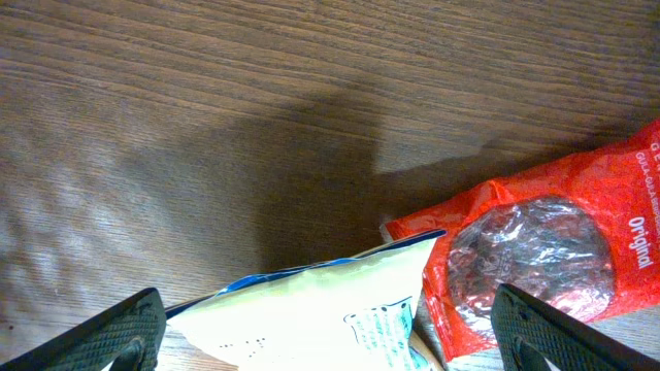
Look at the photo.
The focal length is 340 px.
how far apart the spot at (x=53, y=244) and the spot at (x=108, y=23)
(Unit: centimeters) 13.5 centimeters.
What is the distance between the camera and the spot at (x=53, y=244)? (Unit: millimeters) 198 millimeters.
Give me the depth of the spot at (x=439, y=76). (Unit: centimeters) 16.2 centimeters.
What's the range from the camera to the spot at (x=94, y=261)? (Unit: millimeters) 202 millimeters.
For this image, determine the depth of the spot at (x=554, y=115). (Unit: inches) 6.7 inches.
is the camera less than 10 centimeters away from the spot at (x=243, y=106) No.
